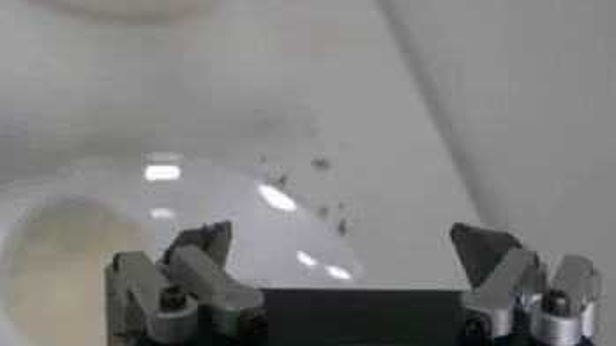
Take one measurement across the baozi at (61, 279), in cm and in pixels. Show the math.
Actual size ≈ 7.8 cm
Endpoints: (38, 341), (91, 202)
Apparent size = √((91 - 38)² + (341 - 202)²) = 149 px
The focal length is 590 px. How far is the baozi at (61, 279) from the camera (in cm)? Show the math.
Distance from the camera = focal length × actual size / apparent size = 590 × 7.8 / 149 = 30.9 cm
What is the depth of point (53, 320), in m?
0.31
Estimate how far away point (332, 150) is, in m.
0.47
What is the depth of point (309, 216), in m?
0.41
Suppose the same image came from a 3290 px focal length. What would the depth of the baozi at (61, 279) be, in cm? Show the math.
Distance from the camera = focal length × actual size / apparent size = 3290 × 7.8 / 149 = 172.2 cm
